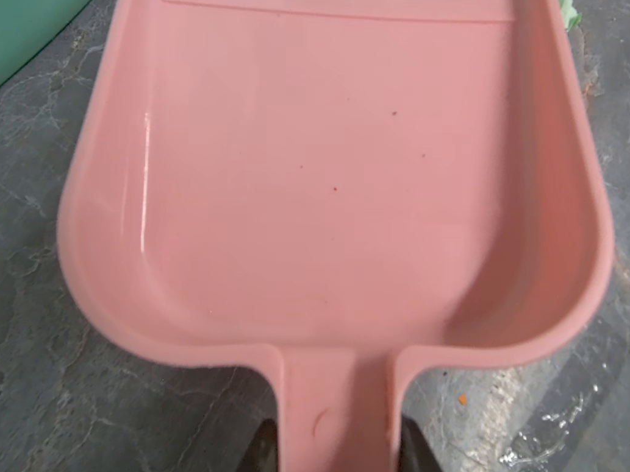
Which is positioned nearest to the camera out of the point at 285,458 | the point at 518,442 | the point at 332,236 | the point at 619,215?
the point at 285,458

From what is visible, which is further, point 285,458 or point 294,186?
point 294,186

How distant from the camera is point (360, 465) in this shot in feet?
0.254

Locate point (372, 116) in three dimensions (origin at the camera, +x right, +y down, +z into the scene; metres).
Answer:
(0.020, -0.038, 0.134)

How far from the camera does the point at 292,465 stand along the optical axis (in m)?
0.077

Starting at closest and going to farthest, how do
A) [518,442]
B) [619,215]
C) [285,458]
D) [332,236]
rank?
[285,458] → [332,236] → [518,442] → [619,215]

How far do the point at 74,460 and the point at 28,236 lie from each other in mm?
76

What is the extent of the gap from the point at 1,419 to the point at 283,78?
0.138 meters

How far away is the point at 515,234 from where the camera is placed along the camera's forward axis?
0.126 meters

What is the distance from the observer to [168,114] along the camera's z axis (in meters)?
0.134

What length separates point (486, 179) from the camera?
0.131 m

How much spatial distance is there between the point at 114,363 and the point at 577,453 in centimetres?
16.9

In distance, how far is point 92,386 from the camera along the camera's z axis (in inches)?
5.80

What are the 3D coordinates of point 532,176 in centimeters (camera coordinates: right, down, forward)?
(6.9, -1.8, 12.5)

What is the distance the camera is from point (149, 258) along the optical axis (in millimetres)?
127

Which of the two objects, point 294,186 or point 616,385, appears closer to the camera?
point 294,186

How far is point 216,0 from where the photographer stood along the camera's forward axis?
13.8 centimetres

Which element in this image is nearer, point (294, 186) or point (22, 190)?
point (294, 186)

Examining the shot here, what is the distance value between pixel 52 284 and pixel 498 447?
17.1 centimetres

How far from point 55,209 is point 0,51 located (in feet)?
0.210

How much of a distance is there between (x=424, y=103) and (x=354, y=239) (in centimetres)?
5.0

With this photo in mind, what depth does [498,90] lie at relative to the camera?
0.440ft

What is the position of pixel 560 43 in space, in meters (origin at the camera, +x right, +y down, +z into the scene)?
(0.077, -0.057, 0.120)
